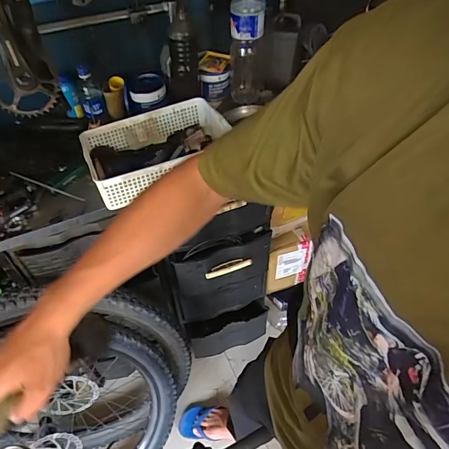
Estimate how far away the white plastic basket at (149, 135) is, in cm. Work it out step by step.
Edge pixels: (91, 178), (220, 113)
Actual size ≈ 35.0 cm
Size in the image = sqrt((220 - 91)^2 + (178 - 113)^2) = 144 px
Focal length ≈ 380 px
Depth = focal length * actual size / size in the image = 380 * 35.0 / 144 = 92.4 cm
